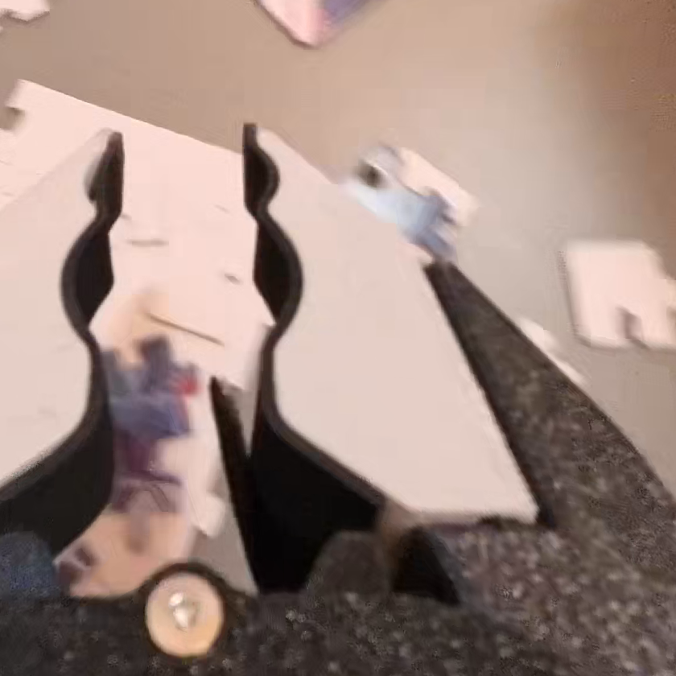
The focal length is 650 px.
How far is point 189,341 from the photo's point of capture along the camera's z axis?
0.205 meters

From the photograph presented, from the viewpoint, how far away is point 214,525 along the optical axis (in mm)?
200

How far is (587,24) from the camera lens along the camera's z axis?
24.9 cm

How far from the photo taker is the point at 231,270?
210 millimetres

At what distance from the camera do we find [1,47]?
0.204 meters

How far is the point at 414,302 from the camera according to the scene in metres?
0.093

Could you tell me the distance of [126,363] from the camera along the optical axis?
0.200 meters
